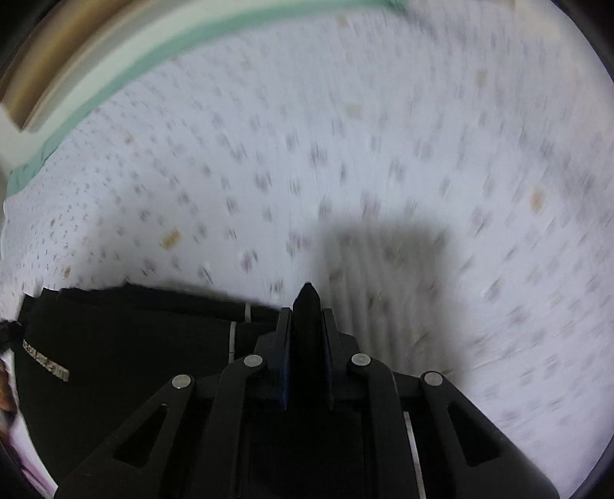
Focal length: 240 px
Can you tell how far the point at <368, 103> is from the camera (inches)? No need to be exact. 8 inches
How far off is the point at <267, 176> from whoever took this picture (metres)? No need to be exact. 0.20 metres
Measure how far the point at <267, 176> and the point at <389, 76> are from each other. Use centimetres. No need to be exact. 20 centimetres
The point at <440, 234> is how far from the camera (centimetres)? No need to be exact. 15 centimetres
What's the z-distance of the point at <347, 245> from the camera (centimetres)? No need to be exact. 16 centimetres
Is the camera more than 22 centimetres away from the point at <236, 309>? no
